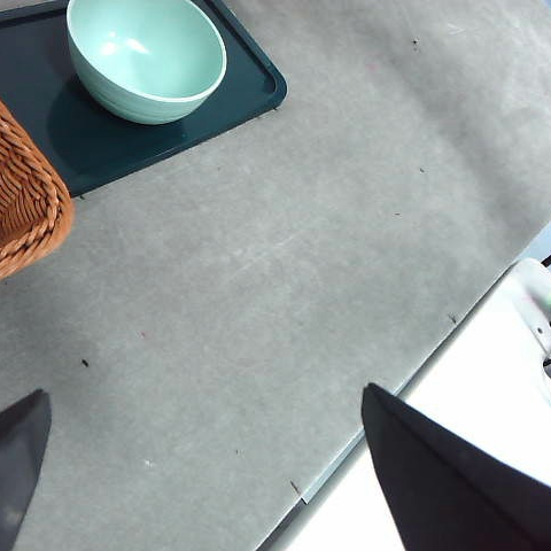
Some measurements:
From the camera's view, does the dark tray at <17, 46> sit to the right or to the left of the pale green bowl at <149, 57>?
Left
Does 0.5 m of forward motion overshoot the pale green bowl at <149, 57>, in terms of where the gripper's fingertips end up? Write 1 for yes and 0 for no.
1
